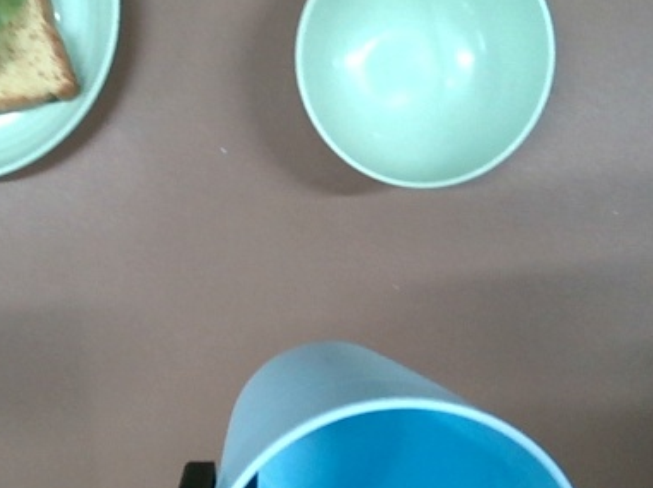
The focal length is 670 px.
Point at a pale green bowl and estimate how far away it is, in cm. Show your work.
Location: (424, 60)
Endpoints: (295, 54), (554, 54)
Span in pixels = 554 - 295 = 259 px
Physical span ~ 13.5 cm
Distance = focal length * physical span / span in pixels = 670 * 13.5 / 259 = 34.9 cm
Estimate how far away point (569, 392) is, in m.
0.428
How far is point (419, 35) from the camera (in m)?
0.385
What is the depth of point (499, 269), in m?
0.415
